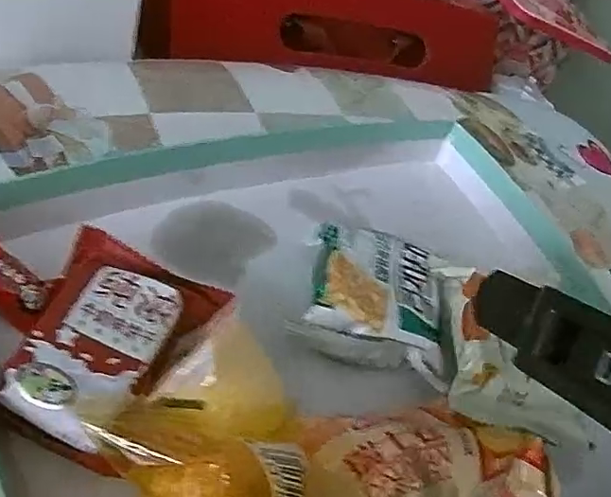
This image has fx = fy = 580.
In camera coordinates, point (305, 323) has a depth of 213 mm.
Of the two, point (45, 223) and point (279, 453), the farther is point (45, 223).
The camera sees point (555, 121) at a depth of 492 mm.
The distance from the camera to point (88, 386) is 162 mm.
